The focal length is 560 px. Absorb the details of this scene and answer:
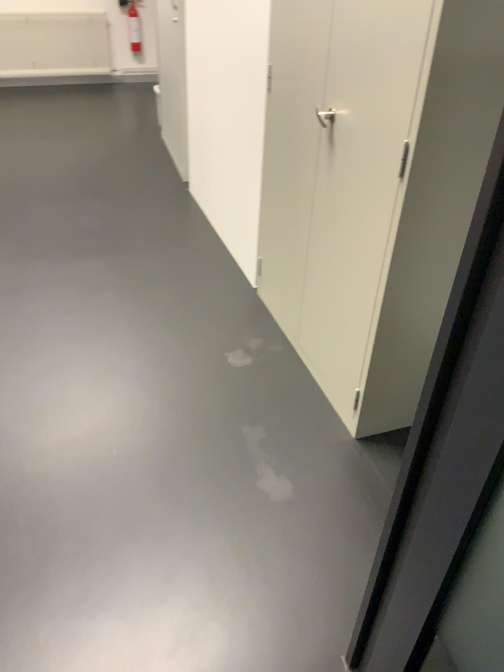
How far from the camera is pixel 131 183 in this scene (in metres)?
3.77

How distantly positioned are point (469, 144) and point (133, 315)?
158 centimetres

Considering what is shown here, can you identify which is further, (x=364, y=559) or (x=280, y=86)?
(x=280, y=86)

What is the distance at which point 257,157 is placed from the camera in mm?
2314

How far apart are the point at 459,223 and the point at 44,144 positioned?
3.79 m

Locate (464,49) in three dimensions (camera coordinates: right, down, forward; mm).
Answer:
(481, -628, 1264)

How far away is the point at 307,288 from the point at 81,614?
1.22m

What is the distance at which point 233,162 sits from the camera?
2619mm

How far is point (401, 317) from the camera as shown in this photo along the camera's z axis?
1687mm

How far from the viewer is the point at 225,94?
102 inches

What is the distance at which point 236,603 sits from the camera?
1432 millimetres

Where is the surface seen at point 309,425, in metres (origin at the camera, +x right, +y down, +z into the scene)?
(0.21, 0.34, 1.96)

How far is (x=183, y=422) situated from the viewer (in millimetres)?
1961

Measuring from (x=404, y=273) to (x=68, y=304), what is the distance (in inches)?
62.5

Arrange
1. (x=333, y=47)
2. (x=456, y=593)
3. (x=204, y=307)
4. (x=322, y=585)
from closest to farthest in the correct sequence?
(x=456, y=593), (x=322, y=585), (x=333, y=47), (x=204, y=307)

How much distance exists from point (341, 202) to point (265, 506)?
3.10ft

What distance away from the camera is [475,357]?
2.26ft

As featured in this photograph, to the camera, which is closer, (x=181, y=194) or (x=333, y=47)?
(x=333, y=47)

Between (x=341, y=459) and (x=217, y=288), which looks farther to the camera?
(x=217, y=288)

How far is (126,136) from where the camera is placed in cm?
464

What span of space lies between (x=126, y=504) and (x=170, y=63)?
9.90ft

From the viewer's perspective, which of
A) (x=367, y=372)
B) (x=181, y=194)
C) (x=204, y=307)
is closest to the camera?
(x=367, y=372)

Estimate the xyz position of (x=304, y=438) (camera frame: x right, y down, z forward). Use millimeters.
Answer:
(182, 373, 1913)
